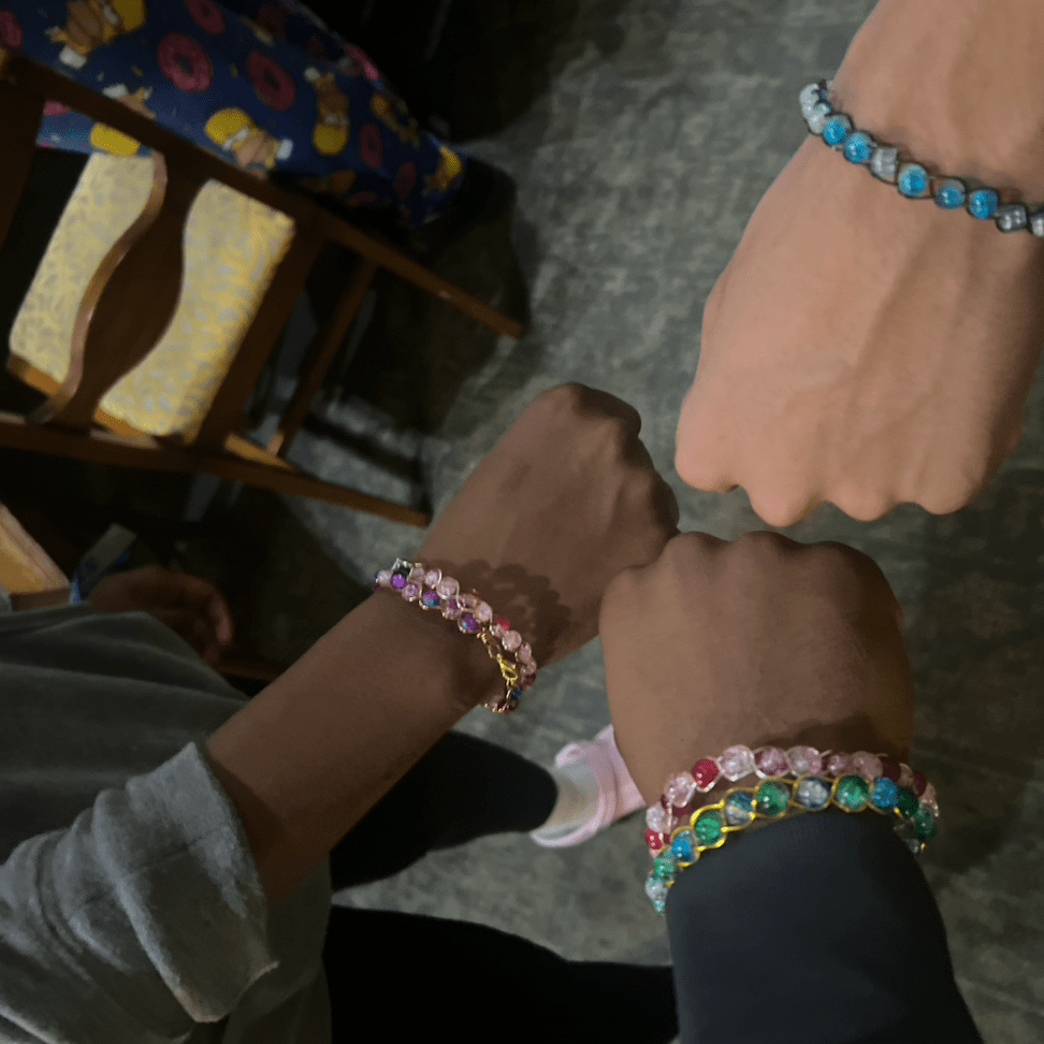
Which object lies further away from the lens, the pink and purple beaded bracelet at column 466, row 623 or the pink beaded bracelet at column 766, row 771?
the pink and purple beaded bracelet

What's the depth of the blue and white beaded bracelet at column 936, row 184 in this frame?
20.5cm

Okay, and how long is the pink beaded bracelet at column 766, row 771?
5.9cm

